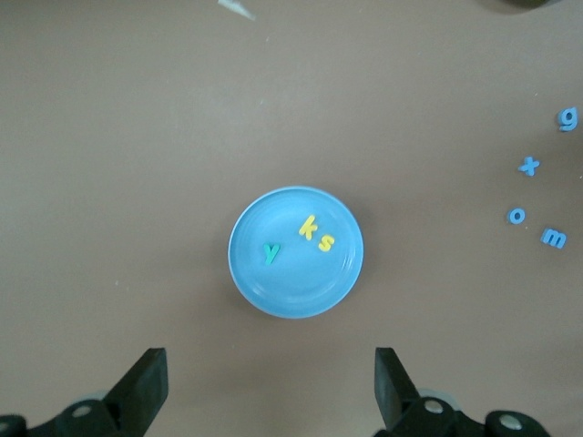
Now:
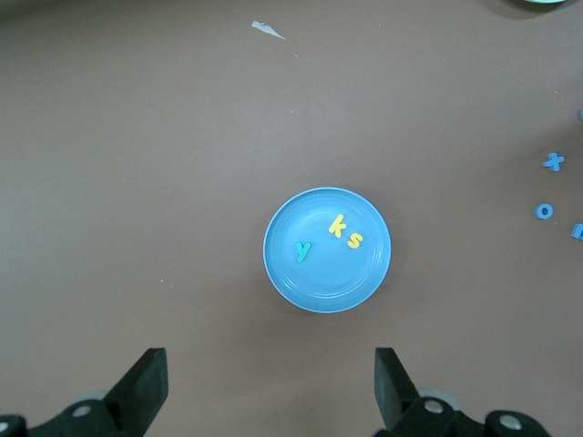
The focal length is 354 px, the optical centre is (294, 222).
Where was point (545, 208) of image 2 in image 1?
[517, 212]
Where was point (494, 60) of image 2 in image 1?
[477, 56]
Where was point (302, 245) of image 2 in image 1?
[271, 247]
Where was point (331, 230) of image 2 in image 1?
[301, 232]
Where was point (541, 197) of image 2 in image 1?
[515, 201]
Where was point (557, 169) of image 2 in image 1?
[531, 174]
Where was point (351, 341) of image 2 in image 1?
[319, 345]
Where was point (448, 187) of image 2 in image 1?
[424, 188]
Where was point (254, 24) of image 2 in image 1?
[221, 0]
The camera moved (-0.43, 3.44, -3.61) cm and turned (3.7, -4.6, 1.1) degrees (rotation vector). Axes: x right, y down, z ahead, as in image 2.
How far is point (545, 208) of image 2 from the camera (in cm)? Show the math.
Same point in image 1: (517, 212)
Lens distortion: small
With the camera's turn undone = (517, 212) rotated by (-3.7, 4.6, -1.1) degrees = (559, 230)
Disparity in y = 230 - 208 = 22 px
Pixels from centre = 230 - 222 = 8 px
Depth = (focal length * move down - pixels from centre * move ahead) / disparity = (354 * 3.44 - 8 * (-3.61)) / 22 = (1217.76 - (-28.88)) / 22 = 1246.64 / 22 = 56.7 cm
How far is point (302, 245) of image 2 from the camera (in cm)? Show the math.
Same point in image 1: (271, 247)
Lens distortion: small
With the camera's turn undone = (271, 247) rotated by (-3.7, 4.6, -1.1) degrees = (300, 270)
Disparity in y = 270 - 245 = 25 px
Pixels from centre = 270 - 222 = 48 px
Depth = (focal length * move down - pixels from centre * move ahead) / disparity = (354 * 3.44 - 48 * (-3.61)) / 25 = (1217.76 - (-173.28)) / 25 = 1391.04 / 25 = 55.6 cm
